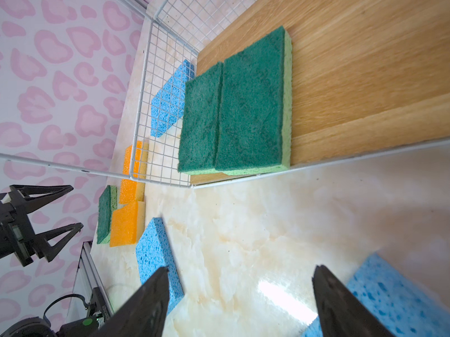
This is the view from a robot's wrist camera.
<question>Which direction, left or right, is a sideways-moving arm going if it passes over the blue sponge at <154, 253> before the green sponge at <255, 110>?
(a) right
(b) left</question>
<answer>(a) right</answer>
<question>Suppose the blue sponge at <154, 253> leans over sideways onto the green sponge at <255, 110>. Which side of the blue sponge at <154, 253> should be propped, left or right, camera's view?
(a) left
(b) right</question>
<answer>(b) right</answer>
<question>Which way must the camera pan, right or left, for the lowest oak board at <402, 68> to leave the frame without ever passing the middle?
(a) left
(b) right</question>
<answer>(a) left</answer>
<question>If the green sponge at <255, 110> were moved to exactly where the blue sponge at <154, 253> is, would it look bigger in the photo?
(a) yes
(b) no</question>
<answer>(b) no</answer>
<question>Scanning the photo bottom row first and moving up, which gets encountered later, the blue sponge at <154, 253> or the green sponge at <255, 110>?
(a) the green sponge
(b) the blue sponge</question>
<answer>(a) the green sponge</answer>
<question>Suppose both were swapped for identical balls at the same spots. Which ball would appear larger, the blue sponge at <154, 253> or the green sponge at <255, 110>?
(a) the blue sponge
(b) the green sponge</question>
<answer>(b) the green sponge</answer>
